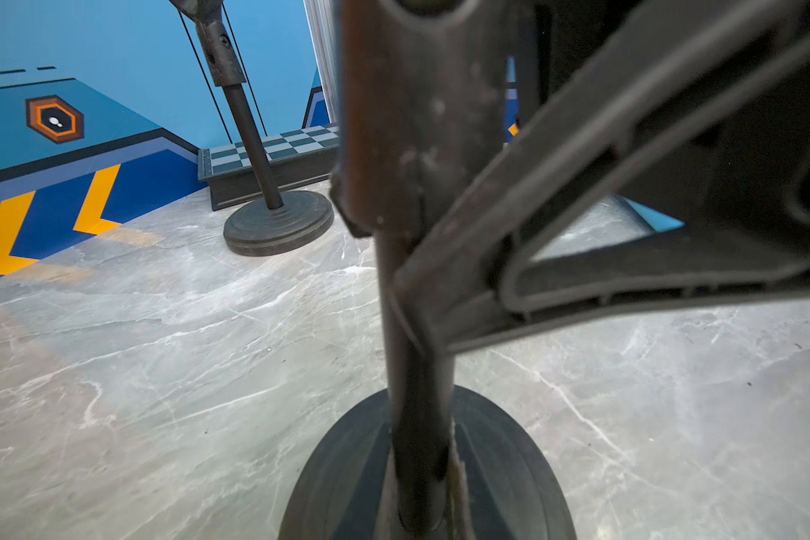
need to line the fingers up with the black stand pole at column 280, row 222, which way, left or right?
Looks like left.
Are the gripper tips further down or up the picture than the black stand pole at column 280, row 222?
The gripper tips are further down in the picture.
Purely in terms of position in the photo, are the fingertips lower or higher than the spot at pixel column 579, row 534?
The fingertips are higher in the photo.
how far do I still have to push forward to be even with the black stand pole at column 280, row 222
Estimated 0.227 metres.
